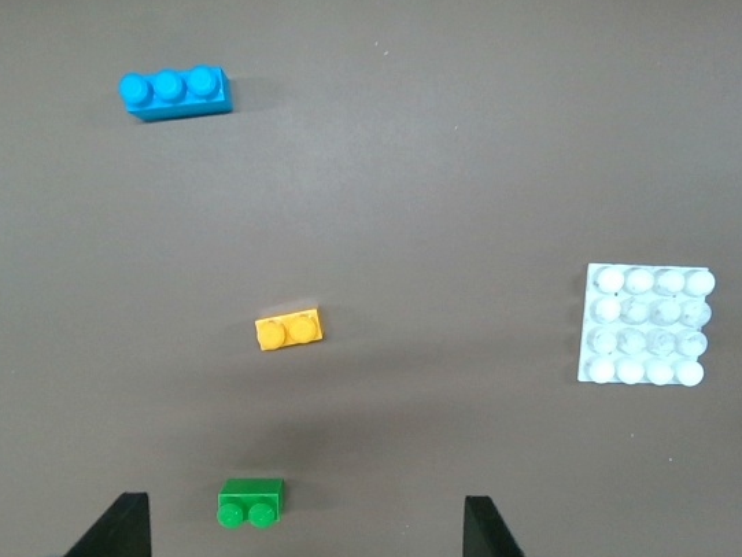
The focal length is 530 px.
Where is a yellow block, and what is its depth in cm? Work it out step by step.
Pixel: (287, 331)
Opposite edges: (256, 336), (321, 323)
Size in pixels = √((321 - 256)² + (336 - 323)²) = 66 px
Real size ≈ 6.4 cm
Depth = focal length × real size / size in pixels = 530 × 6.4 / 66 = 51.4 cm
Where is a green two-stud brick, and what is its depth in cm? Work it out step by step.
Pixel: (251, 504)
Opposite edges: (218, 502), (283, 502)
Size in pixels = 283 - 218 = 65 px
Real size ≈ 6.7 cm
Depth = focal length × real size / size in pixels = 530 × 6.7 / 65 = 54.6 cm
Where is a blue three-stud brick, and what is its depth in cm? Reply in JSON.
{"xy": [174, 91], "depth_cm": 48.6}
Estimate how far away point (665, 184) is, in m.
0.55
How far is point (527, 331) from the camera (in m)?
0.57
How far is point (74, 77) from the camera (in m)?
0.53
